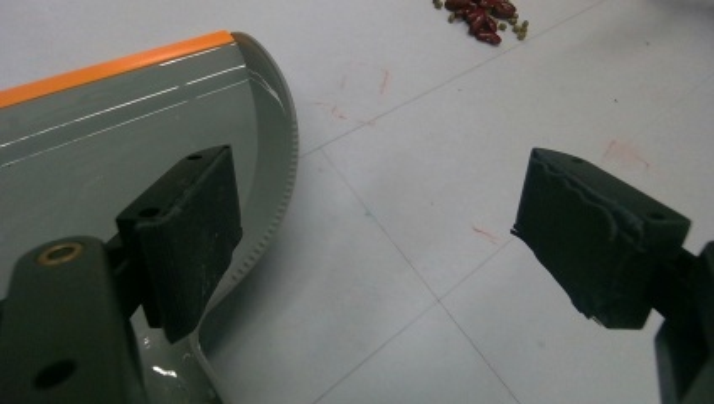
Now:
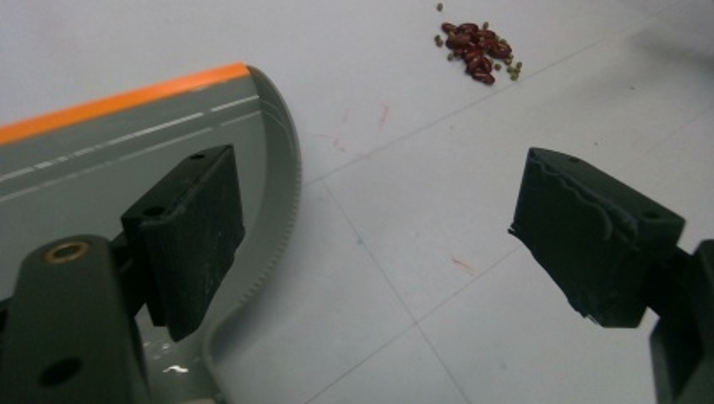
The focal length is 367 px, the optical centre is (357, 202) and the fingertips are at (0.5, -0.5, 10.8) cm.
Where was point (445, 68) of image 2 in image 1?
[446, 30]
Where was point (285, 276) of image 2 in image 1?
[284, 255]
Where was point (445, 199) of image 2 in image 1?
[458, 164]
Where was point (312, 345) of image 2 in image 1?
[321, 332]
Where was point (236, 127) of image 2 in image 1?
[222, 97]
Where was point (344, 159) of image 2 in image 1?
[344, 126]
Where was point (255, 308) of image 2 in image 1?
[250, 293]
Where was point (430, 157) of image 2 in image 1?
[438, 121]
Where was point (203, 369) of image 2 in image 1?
[194, 362]
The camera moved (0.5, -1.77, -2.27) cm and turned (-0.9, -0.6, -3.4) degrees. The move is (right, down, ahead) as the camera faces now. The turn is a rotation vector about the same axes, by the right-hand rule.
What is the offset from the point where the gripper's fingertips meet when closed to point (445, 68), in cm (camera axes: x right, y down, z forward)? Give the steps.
In image 1: (446, 30)
Lens distortion: small
Corrected for the turn = (446, 30) rotated by (0.9, 0.6, 3.4) degrees = (461, 28)
Disparity in y = 28 - 68 = -40 px
Pixels from centre = 28 - 202 = -174 px
Depth = (focal length * move down - pixels from centre * move ahead) / disparity = (367 * (-1.77) - (-174) * (-2.27)) / (-40) = (-649.59 - 394.98) / (-40) = -1044.57 / (-40) = 26.1 cm
Right of the camera = (x - centre x) * depth / focal length = (445 - 357) * 26.1 / 367 = 6.3 cm
Down from the camera = (y - centre y) * depth / focal length = (68 - 202) * 26.1 / 367 = -9.5 cm
Offset = (right, down, depth) - fingertips = (6.3, -9.5, 26.1) - (0.5, -0.5, 10.8) = (5.8, -9.0, 15.3) cm
Would closing now pinch that exact spot? no
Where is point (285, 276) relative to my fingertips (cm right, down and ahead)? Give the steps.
In image 1: (284, 255)
Lens distortion: small
Corrected for the turn = (284, 255) rotated by (0.9, 0.6, 3.4) degrees = (285, 245)
Disparity in y = 245 - 276 = -31 px
Pixels from centre = 245 - 202 = 43 px
Depth = (focal length * move down - pixels from centre * move ahead) / disparity = (367 * (-1.77) - 43 * (-2.27)) / (-31) = (-649.59 - (-97.61)) / (-31) = -551.98 / (-31) = 17.8 cm
Right of the camera = (x - centre x) * depth / focal length = (285 - 357) * 17.8 / 367 = -3.5 cm
Down from the camera = (y - centre y) * depth / focal length = (276 - 202) * 17.8 / 367 = 3.6 cm
Offset = (right, down, depth) - fingertips = (-3.5, 3.6, 17.8) - (0.5, -0.5, 10.8) = (-4.0, 4.1, 7.0) cm
Would closing now pinch that exact spot? no
